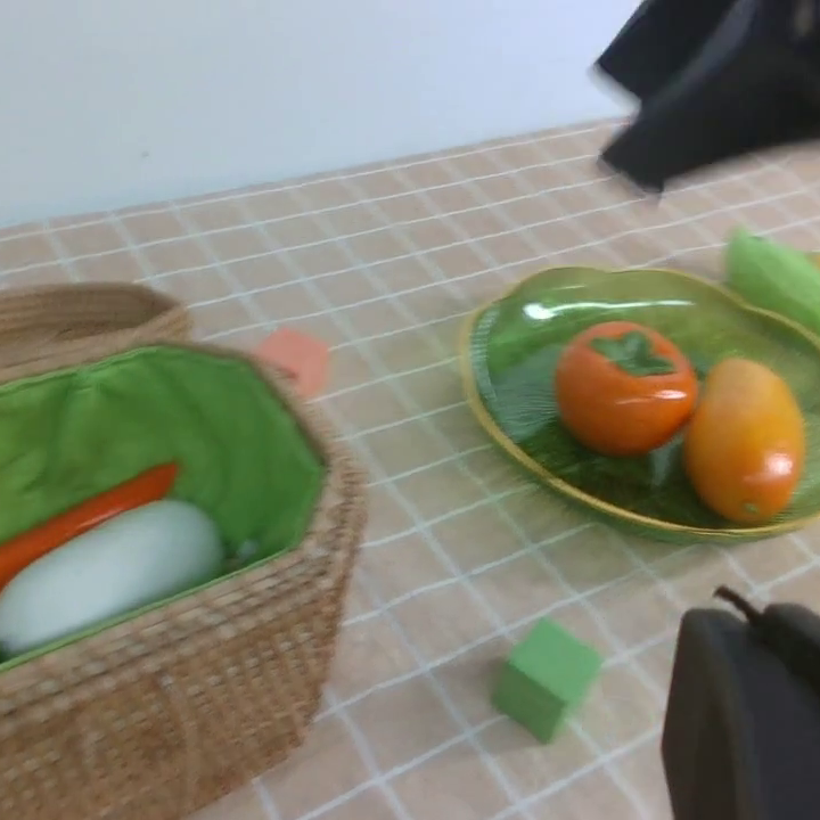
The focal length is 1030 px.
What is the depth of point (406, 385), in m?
0.695
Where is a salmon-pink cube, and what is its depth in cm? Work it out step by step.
Position in the image: (289, 349)
Edge pixels: (272, 332), (325, 381)
Apparent size = sqrt((325 - 272)^2 + (381 - 332)^2) = 72 px
Physical size ≈ 4.4 cm
Distance from the camera = focal length * physical size / apparent size = 1030 * 4.4 / 72 = 62.9 cm
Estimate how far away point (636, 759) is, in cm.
49.2
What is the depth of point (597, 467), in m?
0.631
